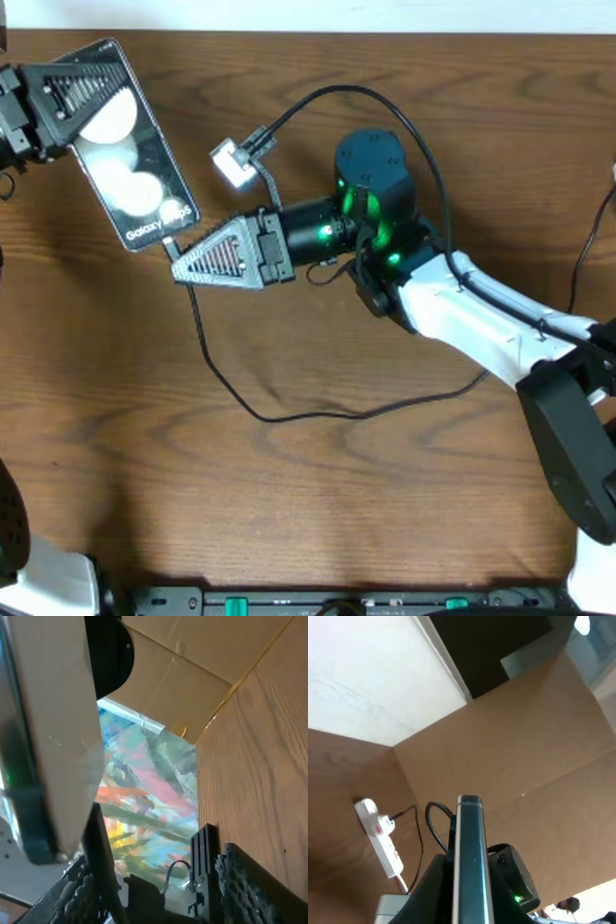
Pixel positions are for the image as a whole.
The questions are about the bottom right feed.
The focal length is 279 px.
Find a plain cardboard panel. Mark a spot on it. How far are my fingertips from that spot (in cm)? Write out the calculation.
Where the fingertips would meet: at (461, 868), depth ≈ 9.5 cm
Plain cardboard panel: at (530, 754), depth ≈ 102.8 cm
Ahead = object depth − fingertip depth = 102.8 − 9.5 = 93.3 cm
Right of the fingertips ≈ 24.7 cm
Down from the fingertips ≈ -9.3 cm
Straight-line distance = √(ahead² + right² + down²) = √(93.3² + 24.7² + (-9.3)²) = 97.0 cm
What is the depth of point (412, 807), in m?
1.04
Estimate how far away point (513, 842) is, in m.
1.04
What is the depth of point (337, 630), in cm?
43.0
